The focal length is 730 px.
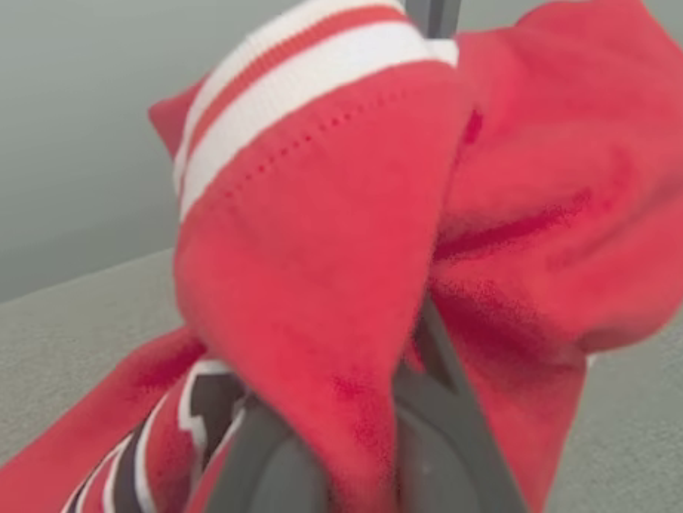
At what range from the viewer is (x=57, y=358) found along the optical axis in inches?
15.06

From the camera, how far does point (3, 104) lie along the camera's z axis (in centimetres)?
59.1

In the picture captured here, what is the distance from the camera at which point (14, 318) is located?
0.40m

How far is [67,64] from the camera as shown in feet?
1.91

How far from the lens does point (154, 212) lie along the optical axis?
751 millimetres
